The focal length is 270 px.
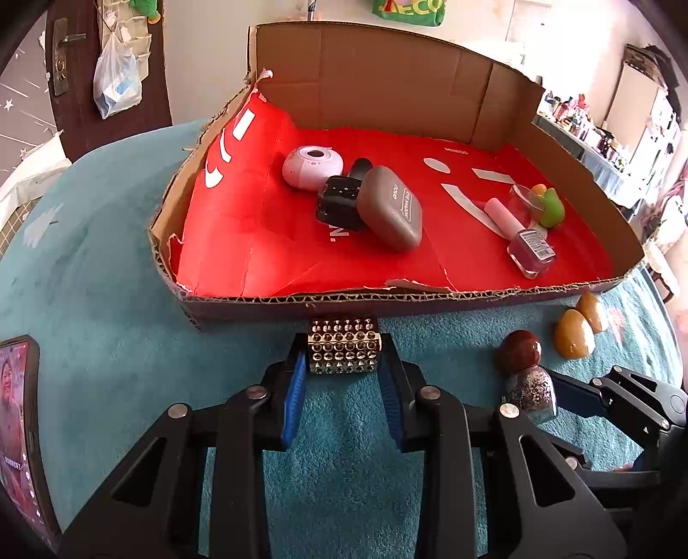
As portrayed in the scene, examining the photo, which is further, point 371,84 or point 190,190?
point 371,84

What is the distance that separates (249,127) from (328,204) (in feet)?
0.394

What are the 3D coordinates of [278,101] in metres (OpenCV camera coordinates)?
(-0.073, -0.200, 0.253)

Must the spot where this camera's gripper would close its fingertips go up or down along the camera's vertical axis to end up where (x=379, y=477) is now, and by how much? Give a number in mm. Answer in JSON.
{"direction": "down", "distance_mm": 54}

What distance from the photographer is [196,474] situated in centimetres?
5.2

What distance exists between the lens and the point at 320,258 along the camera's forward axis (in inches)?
6.25

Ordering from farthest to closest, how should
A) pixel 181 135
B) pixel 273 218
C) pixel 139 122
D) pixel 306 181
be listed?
pixel 139 122 → pixel 181 135 → pixel 306 181 → pixel 273 218

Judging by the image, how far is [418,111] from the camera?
0.279 metres

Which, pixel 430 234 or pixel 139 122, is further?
pixel 139 122

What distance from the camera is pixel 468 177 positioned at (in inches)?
10.22

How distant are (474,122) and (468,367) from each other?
325 millimetres

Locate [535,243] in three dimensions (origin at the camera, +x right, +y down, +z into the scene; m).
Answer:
(0.151, -0.024, 0.166)

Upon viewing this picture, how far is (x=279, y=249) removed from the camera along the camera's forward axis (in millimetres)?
152

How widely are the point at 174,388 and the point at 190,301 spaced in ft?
0.168

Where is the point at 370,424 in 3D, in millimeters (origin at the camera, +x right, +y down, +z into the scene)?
(13, 68, 106)

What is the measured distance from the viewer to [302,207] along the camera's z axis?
0.184 metres

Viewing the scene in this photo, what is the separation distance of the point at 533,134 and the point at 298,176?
32.2 centimetres

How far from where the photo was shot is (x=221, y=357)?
11.7cm

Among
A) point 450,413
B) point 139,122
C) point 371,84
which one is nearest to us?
point 450,413

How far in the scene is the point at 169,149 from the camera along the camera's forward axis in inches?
9.88

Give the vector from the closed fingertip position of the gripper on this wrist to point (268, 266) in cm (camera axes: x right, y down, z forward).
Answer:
(-3.9, -3.9, 1.0)

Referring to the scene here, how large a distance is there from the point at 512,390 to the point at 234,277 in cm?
15.6

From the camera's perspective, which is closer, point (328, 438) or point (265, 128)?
point (328, 438)

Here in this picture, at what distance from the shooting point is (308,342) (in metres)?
0.106

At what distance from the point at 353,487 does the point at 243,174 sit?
0.642 feet

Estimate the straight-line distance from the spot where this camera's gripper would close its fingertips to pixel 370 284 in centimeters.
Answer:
3.8

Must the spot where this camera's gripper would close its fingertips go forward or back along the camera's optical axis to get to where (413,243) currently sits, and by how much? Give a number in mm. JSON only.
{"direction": "forward", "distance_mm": 26}
